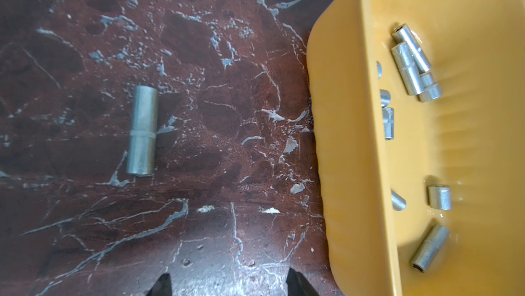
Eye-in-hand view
What does the arm have to do, in the gripper's frame, to bring its fingertips to the slim socket at (403, 35)? Measure in cm. Tell me briefly.
Shift 15.5 centimeters right, 9.1 centimeters up and 15.8 centimeters forward.
After going 17 centimeters forward, am I still short of the thin socket at (436, 237)?
nope
What lateral correction lines the TCP up with the thin socket at (436, 237)? Measure in cm. Tell me briefly.
Looks like 19.1 centimeters right.
